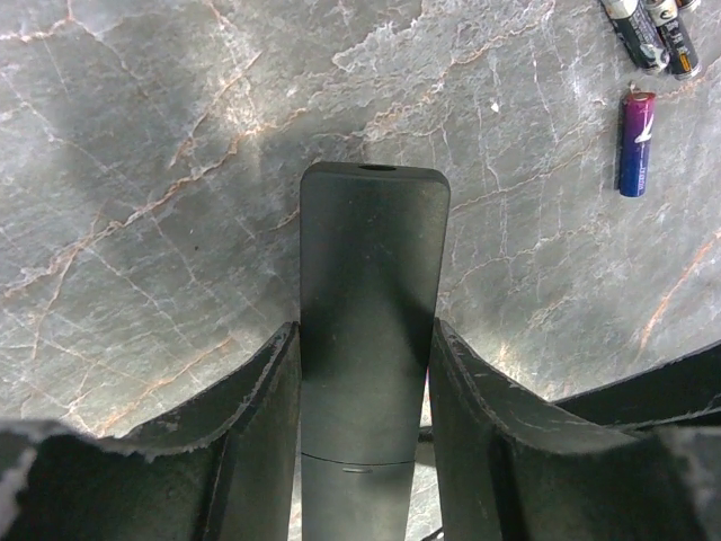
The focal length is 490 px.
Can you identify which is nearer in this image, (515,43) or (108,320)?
(108,320)

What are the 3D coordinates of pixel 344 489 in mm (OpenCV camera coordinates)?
(-5, 73, 162)

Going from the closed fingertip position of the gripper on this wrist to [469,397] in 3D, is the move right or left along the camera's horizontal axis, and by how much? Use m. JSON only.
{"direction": "right", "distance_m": 0.019}

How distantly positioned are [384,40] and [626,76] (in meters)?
0.111

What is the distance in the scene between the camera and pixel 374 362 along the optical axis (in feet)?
0.461

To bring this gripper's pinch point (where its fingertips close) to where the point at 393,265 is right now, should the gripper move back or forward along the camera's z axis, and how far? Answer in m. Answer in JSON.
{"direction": "back", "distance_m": 0.020}

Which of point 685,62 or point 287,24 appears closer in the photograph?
point 287,24

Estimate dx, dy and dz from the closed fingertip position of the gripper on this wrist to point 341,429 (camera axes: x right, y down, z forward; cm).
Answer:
(-0.7, 3.0, 0.2)

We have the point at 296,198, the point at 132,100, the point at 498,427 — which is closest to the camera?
the point at 498,427

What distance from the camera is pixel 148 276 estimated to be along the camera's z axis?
0.432 feet

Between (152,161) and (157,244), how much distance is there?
0.022 meters

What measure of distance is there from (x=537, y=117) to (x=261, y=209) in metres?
0.106

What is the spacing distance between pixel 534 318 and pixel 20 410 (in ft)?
0.648

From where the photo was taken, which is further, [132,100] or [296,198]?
[296,198]

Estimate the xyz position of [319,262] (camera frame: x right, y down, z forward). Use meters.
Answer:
(-0.011, -0.002, 0.129)

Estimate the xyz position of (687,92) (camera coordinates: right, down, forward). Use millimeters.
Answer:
(145, -79, 210)

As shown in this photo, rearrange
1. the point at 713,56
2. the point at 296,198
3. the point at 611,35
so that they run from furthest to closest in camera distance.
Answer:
the point at 713,56 → the point at 611,35 → the point at 296,198

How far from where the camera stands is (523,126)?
0.567ft

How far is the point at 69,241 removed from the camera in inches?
4.68

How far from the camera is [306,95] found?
0.430 ft

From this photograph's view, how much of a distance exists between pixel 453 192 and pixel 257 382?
0.336 feet

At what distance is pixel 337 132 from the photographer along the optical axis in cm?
14.0

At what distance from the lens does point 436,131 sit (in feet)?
0.512

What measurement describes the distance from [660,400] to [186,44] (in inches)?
6.44

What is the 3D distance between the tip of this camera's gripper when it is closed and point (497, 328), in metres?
0.089

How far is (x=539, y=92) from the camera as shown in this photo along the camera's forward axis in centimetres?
17.0

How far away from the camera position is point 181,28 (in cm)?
11.1
